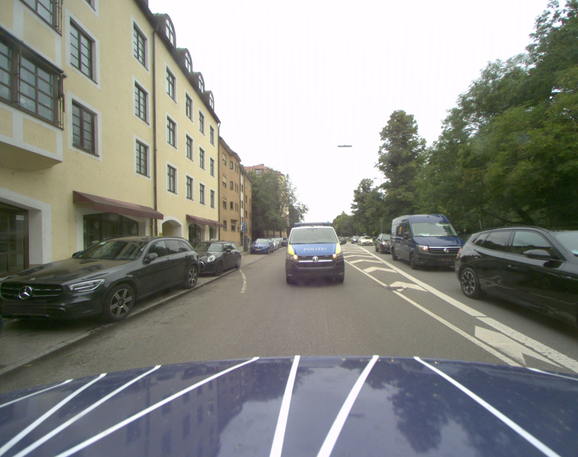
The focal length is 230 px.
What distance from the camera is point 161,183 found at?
1563 centimetres

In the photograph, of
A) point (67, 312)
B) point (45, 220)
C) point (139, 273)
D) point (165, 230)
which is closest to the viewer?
point (67, 312)

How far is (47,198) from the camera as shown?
8.55m

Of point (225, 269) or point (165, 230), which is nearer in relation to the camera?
point (225, 269)

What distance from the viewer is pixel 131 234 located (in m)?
13.8

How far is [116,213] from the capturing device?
35.1 feet

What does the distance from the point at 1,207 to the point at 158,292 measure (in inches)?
247

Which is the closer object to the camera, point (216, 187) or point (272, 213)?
point (216, 187)

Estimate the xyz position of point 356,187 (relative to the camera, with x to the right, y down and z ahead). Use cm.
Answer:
(1767, -1053, 5949)

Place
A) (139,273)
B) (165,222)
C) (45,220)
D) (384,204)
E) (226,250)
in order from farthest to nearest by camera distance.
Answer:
(384,204)
(165,222)
(226,250)
(45,220)
(139,273)

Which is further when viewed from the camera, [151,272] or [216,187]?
[216,187]

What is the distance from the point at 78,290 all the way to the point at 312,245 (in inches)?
217

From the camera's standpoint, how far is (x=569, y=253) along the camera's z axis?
4167 mm

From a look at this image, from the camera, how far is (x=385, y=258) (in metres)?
15.3

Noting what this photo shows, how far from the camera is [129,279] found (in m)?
4.78

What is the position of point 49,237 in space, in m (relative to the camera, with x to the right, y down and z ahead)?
(-8.39, 0.32, 8.52)

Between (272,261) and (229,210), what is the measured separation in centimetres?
1741

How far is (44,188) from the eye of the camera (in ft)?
27.8

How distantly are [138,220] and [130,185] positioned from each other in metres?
1.93

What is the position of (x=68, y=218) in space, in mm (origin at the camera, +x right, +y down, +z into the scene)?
(-8469, -364, 9365)

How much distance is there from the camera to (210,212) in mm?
24229

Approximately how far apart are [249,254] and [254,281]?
1265 cm

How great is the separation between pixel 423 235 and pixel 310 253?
23.9 ft
